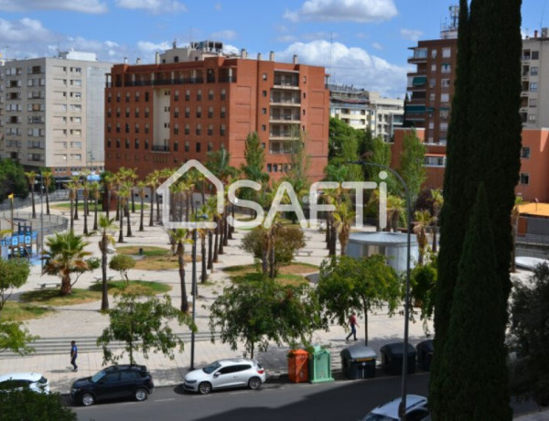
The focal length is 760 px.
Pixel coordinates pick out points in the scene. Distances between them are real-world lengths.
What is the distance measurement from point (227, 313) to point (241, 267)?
2469 cm

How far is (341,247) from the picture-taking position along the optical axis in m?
49.2

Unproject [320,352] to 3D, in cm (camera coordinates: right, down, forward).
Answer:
(174, 536, 2880)

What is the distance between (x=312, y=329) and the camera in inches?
1171

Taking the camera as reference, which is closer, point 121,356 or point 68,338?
point 121,356

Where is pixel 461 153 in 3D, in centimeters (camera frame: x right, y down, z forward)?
(491, -150, 2005)

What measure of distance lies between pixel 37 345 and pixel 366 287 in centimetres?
1459

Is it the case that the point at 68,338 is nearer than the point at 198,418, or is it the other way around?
the point at 198,418

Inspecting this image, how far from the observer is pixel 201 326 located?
37438 mm

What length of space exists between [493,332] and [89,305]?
94.5ft

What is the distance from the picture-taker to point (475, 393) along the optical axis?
17.0 meters

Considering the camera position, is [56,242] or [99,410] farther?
[56,242]

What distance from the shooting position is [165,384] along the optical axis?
28062 mm

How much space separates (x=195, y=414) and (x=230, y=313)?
4914 millimetres

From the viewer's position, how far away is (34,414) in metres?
14.8

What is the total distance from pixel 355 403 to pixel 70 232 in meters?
22.8

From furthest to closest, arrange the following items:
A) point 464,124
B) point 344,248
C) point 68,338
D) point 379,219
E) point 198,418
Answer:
1. point 379,219
2. point 344,248
3. point 68,338
4. point 198,418
5. point 464,124

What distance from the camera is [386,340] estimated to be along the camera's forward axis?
35094mm

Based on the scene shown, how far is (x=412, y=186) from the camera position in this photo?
236 feet

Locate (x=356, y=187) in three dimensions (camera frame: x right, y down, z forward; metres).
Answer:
(7.92, -2.26, 73.94)

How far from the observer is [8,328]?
2247cm

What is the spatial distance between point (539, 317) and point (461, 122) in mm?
5489

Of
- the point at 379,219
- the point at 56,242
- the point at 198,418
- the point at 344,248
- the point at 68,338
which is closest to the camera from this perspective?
the point at 198,418
